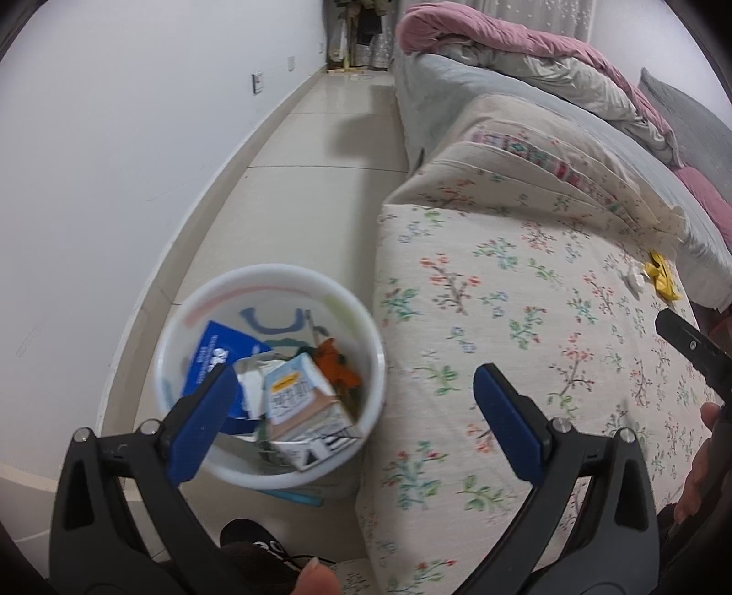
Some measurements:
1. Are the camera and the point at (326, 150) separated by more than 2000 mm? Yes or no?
no
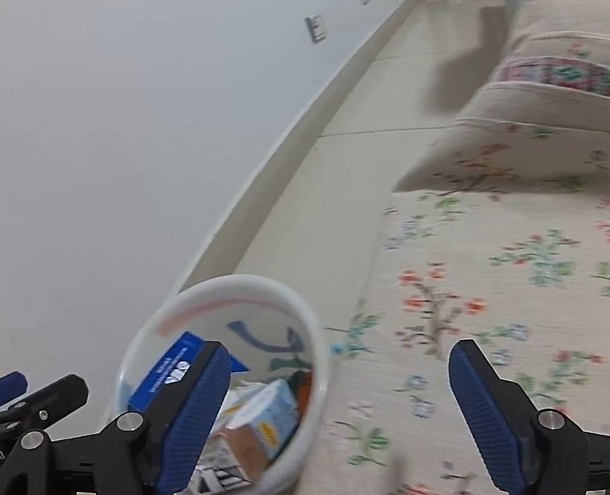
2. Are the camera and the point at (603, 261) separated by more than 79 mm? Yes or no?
yes
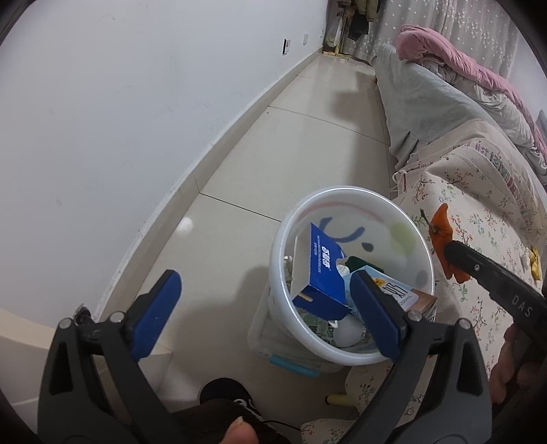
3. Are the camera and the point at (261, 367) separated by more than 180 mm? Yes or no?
yes
